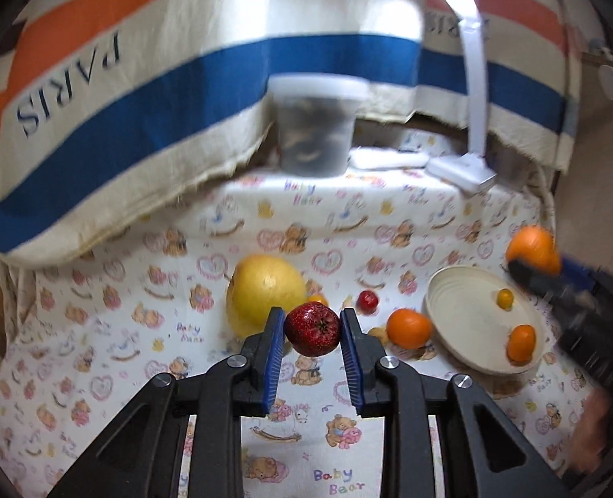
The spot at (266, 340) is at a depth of 8.9 cm.
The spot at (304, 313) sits 11.3 cm from the camera.
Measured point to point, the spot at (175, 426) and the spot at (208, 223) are 21.1 cm apart.
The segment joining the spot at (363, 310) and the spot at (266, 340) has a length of 22.5 cm.
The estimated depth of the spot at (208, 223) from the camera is 23.9 cm.
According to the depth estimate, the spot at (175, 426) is 5.2 cm from the camera.
